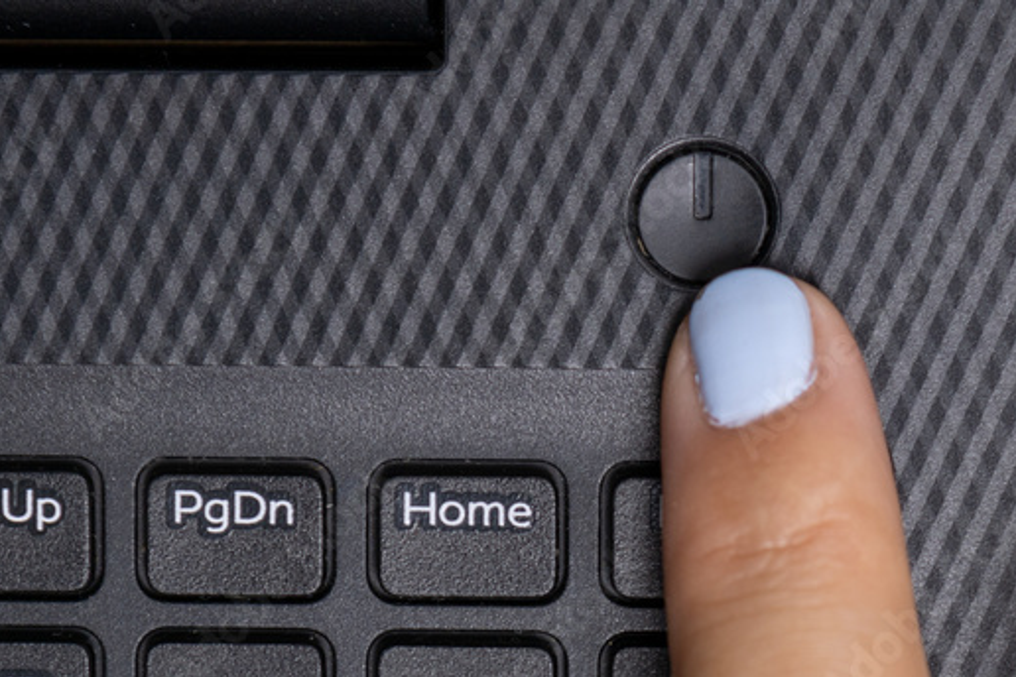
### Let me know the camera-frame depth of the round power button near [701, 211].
Approx. 179 millimeters.

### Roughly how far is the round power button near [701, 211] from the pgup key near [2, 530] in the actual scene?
Approx. 57 millimeters.

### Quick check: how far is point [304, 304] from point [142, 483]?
Approx. 18 millimeters.

